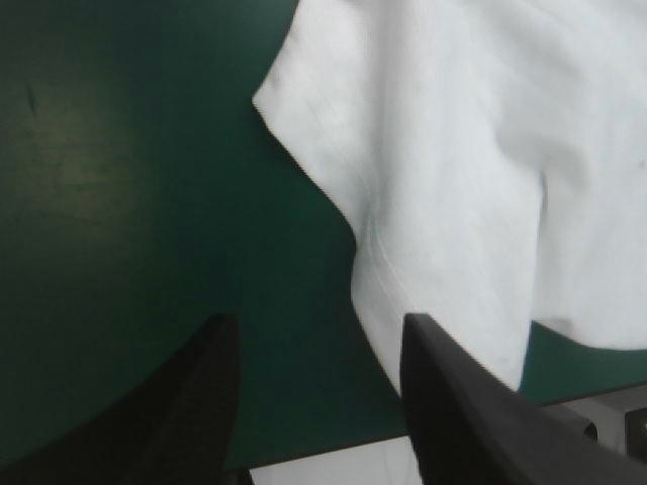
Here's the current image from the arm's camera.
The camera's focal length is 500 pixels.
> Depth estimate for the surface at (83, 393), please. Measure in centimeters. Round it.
About 19 centimeters.
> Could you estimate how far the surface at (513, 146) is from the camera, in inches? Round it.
Close to 7 inches.
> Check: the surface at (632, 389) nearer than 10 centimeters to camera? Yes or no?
no
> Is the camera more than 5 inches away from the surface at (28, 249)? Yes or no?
yes
